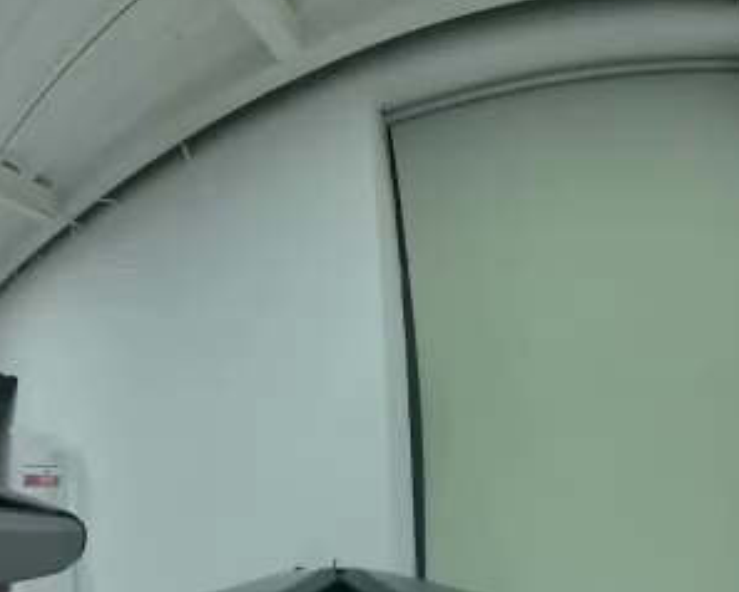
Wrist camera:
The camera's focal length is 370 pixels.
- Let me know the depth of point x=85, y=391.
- 147.6 cm
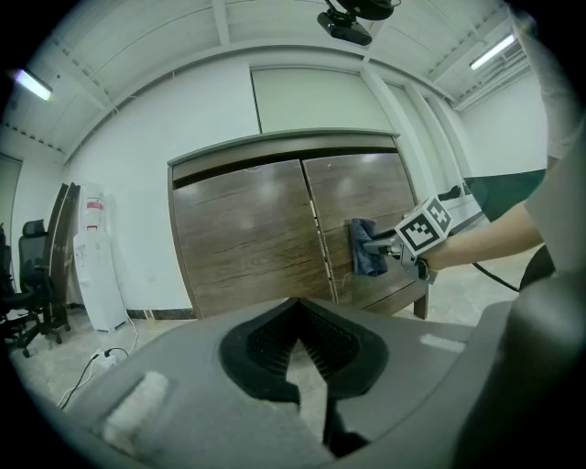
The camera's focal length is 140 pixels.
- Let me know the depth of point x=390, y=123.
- 118.7 cm
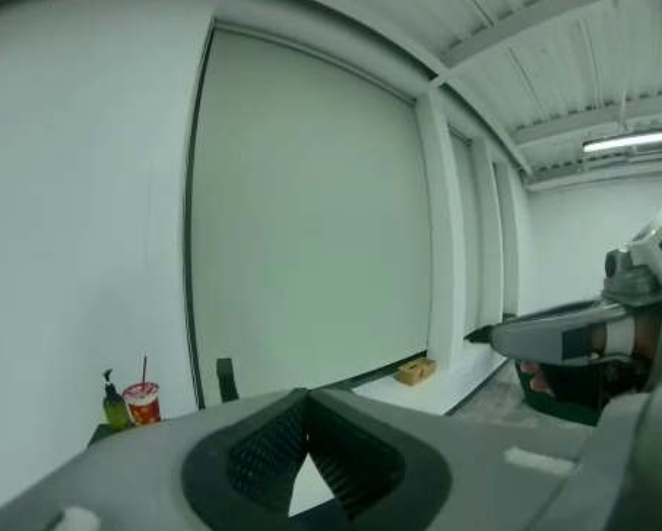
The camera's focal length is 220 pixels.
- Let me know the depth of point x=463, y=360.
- 150.7 cm
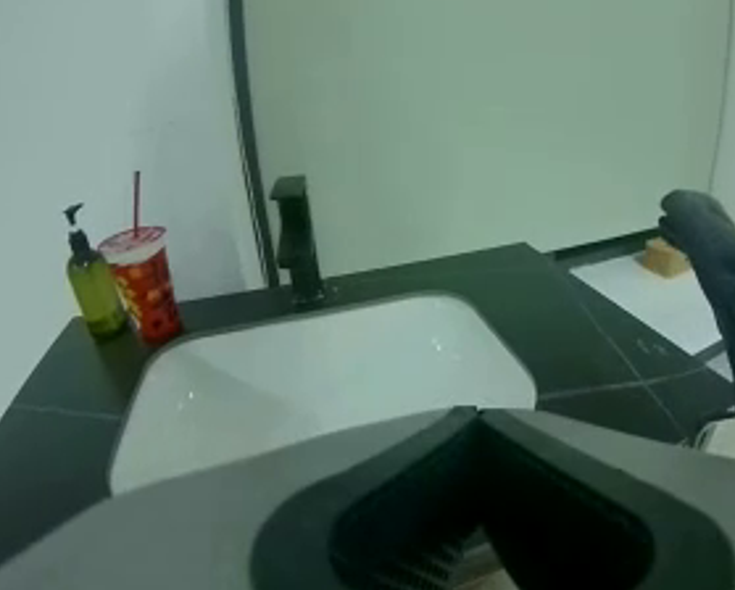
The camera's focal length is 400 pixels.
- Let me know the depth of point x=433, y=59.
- 77.4 cm
